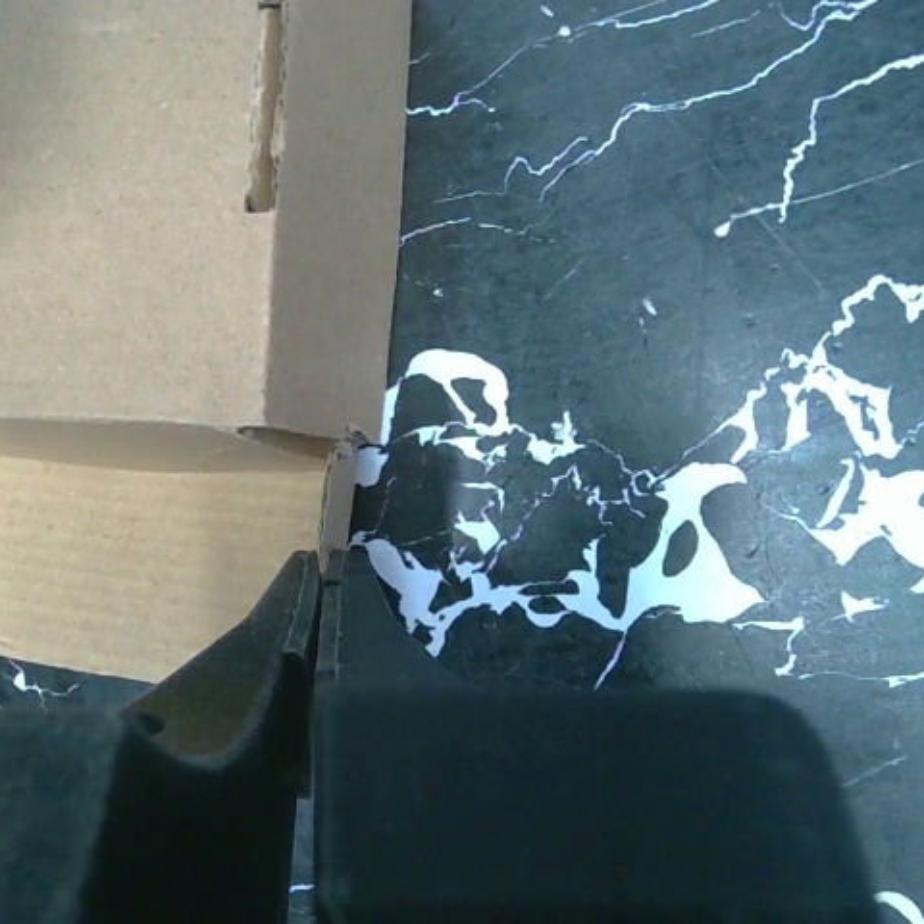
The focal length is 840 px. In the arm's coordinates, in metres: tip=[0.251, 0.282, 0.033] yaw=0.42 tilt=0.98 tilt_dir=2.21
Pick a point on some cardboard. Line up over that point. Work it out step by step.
Cardboard: pixel (141, 326)
Where the gripper would land: (351, 566)
Gap right in the image ≈ -0.015 m
Gap up in the image ≈ 0.036 m
Image right, in the arm's axes = (cos(yaw), sin(yaw)) = (cos(0.42), sin(0.42)) = (0.913, 0.408)
Image up, in the arm's axes = (-sin(yaw), cos(yaw)) = (-0.408, 0.913)
Move = gap right × image right + gap up × image up = -0.015 × (0.913, 0.408) + 0.036 × (-0.408, 0.913) = (-0.028, 0.027) m
Goal = tip + move = (0.251, 0.282) + (-0.028, 0.027) = (0.223, 0.309) m
Length of the move = √((-0.028)² + 0.027²) = 0.039 m
Lined up to begin with (within 0.02 m)? 0.039 ≥ 0.02, so no
